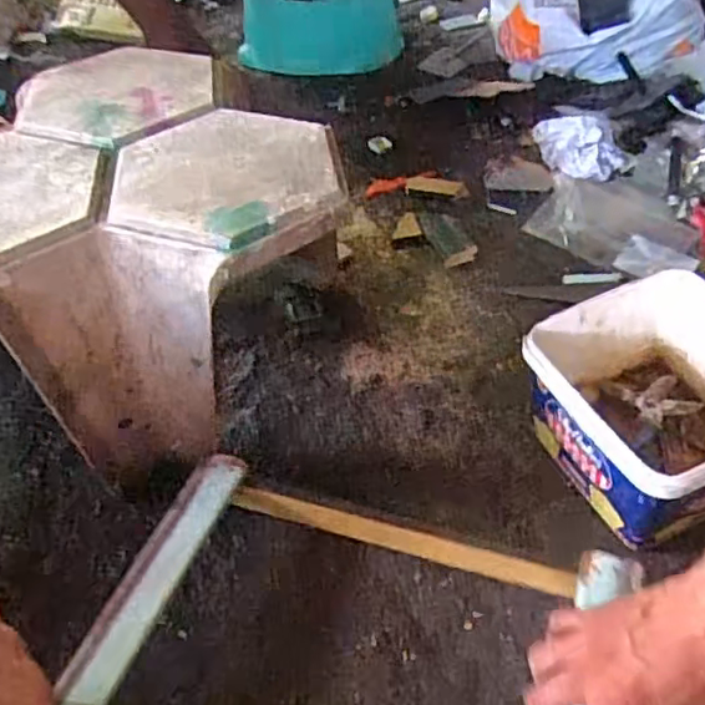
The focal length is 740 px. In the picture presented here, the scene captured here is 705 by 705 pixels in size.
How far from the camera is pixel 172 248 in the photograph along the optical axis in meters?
0.572

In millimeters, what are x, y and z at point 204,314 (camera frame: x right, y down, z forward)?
(-119, -31, 606)

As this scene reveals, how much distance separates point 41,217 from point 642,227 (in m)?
0.682

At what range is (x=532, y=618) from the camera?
596 millimetres

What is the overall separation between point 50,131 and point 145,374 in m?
0.234

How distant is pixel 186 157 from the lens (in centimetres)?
63.0

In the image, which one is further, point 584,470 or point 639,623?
point 584,470

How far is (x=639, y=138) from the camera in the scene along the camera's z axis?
3.239ft

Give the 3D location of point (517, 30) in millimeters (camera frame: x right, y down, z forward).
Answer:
(260, -508, 1138)

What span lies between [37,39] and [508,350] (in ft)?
3.672

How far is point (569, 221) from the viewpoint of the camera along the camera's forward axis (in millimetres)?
938

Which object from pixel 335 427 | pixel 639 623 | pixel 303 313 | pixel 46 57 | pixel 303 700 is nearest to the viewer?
pixel 639 623

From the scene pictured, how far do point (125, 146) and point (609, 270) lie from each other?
567 millimetres

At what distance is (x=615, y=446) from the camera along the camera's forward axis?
0.574m

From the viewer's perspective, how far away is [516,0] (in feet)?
3.648

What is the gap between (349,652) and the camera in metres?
0.596

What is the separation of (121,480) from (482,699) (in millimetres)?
356

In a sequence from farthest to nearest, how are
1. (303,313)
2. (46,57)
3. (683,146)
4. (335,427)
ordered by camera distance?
(46,57)
(683,146)
(303,313)
(335,427)

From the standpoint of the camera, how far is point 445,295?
882 mm

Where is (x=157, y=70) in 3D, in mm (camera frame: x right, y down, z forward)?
(-198, -287, 751)

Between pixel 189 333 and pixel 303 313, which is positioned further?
pixel 303 313

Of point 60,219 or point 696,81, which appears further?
point 696,81

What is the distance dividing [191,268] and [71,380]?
147 mm
